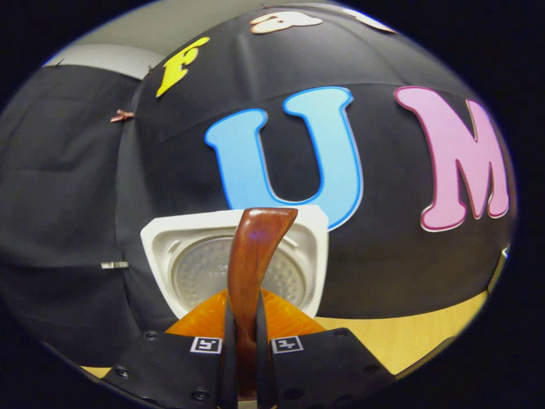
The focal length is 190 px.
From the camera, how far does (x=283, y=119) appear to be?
0.325 metres

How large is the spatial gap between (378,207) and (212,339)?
33.1 centimetres

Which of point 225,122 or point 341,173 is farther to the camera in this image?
point 225,122

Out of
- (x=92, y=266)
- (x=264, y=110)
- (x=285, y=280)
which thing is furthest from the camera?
(x=92, y=266)

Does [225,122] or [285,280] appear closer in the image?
[285,280]

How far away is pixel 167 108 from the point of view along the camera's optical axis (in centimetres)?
44.8

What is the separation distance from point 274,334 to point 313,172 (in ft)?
0.979

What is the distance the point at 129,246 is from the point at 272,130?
0.664 meters

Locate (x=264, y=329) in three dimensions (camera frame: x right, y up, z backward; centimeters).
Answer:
(-0.1, -7.4, -7.5)

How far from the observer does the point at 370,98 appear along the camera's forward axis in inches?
9.96

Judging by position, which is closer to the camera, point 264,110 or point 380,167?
point 380,167

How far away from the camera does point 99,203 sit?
451mm

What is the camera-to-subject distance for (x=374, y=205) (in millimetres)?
297

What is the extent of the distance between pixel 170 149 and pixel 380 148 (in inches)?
20.72

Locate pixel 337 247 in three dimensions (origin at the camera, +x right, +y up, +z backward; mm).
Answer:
(133, -95, -341)

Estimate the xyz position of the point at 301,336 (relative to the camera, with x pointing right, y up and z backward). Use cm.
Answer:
(1.7, -6.9, -6.4)

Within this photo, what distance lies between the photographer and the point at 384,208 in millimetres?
292

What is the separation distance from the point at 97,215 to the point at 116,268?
0.250 m

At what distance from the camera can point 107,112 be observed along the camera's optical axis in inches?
17.42

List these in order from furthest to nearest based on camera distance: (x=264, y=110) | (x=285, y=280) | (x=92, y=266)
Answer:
(x=92, y=266) → (x=264, y=110) → (x=285, y=280)

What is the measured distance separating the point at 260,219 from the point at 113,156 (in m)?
0.795

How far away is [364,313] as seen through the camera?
361 mm

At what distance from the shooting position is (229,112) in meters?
0.365
